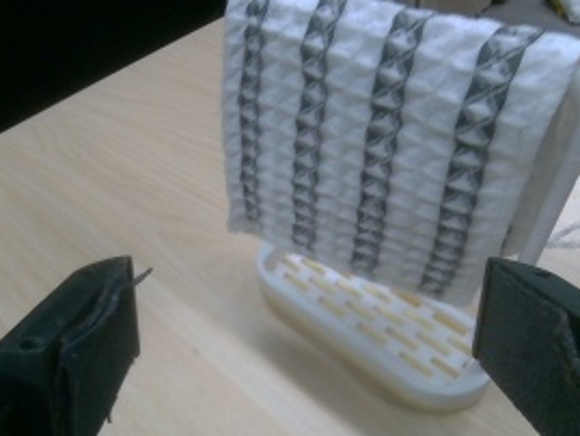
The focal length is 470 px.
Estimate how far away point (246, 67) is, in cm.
20.6
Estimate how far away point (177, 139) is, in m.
0.475
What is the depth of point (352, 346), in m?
0.273
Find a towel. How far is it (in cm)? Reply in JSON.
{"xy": [391, 100], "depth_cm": 16.8}
